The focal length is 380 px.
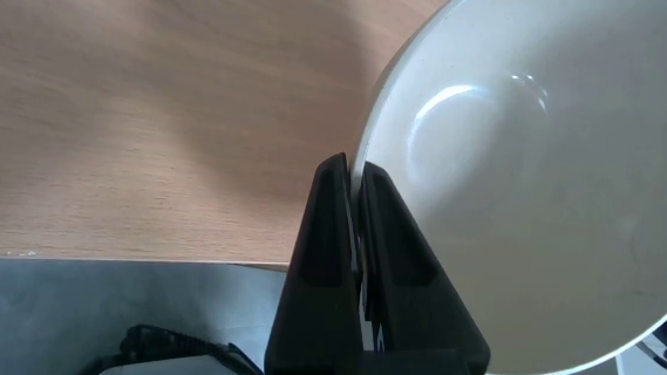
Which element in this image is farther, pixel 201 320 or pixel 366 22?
pixel 201 320

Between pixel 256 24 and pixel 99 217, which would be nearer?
pixel 99 217

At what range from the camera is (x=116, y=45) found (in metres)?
0.141

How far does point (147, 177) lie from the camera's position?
141mm

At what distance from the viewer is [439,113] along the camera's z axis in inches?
6.24

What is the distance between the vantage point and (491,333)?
0.145 meters

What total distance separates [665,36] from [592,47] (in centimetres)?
2.0

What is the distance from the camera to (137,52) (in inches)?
5.72

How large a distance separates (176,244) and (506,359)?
0.130 m

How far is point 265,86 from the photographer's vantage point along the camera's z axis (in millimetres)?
180

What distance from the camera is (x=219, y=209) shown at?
0.519 ft

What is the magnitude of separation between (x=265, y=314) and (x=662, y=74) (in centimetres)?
99.2

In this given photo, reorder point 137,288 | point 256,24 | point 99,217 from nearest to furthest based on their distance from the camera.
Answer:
1. point 99,217
2. point 256,24
3. point 137,288

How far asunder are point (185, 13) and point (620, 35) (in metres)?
0.168

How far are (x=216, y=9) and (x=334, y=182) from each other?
11.7 centimetres

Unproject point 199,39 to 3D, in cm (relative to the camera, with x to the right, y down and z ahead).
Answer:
(-5.7, -6.4, 16.2)

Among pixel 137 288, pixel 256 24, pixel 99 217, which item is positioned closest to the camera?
pixel 99 217

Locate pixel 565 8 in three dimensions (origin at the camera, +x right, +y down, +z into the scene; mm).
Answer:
(81, -62, 134)

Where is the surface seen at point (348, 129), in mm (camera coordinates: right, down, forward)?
(8, -32, 210)

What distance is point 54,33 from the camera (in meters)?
0.128

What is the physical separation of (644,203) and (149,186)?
0.638ft

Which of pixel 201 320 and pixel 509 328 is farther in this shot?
pixel 201 320

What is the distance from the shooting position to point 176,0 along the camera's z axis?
0.158m
